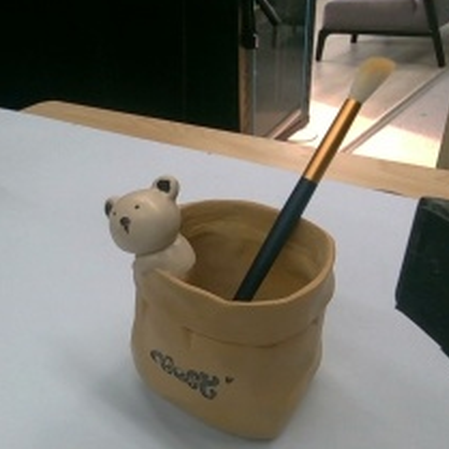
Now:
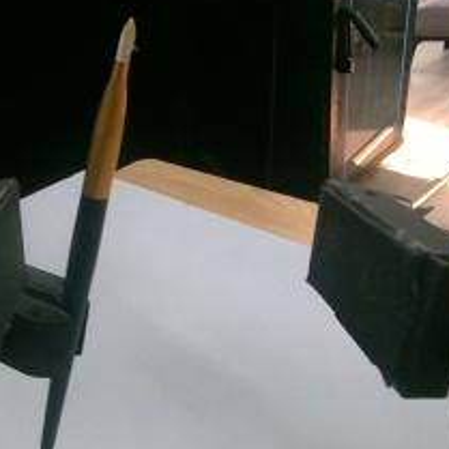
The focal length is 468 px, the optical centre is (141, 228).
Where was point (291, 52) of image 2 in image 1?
[200, 26]
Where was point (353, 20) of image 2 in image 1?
[257, 0]
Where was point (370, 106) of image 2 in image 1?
[279, 88]
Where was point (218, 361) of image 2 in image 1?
[77, 222]
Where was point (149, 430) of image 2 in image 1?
[10, 266]
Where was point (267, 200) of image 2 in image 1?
[149, 125]
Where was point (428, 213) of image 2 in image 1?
hidden
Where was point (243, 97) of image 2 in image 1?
[158, 69]
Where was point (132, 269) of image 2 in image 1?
[17, 171]
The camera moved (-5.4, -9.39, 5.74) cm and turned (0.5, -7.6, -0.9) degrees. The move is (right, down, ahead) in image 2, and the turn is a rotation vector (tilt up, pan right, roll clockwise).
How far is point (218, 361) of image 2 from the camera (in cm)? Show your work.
In image 1: (77, 222)
Lens distortion: small
Corrected for the turn = (77, 222) rotated by (-0.5, 7.6, 0.9) degrees = (140, 226)
Disparity in y = 226 - 361 = -135 px
Pixels from centre = 226 - 228 = -2 px
Depth = (focal length · move down - pixels from centre · move ahead) / disparity = (468 · (-9.39) - (-2) · 5.74) / (-135) = (-4394.52 - (-11.48)) / (-135) = -4383.04 / (-135) = 32.5 cm
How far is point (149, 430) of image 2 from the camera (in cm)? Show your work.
In image 1: (10, 266)
Lens distortion: small
Corrected for the turn = (10, 266) rotated by (-0.5, 7.6, 0.9) degrees = (74, 267)
Disparity in y = 267 - 430 = -163 px
Pixels from centre = 267 - 228 = 39 px
Depth = (focal length · move down - pixels from centre · move ahead) / disparity = (468 · (-9.39) - 39 · 5.74) / (-163) = (-4394.52 - 223.86) / (-163) = -4618.38 / (-163) = 28.3 cm
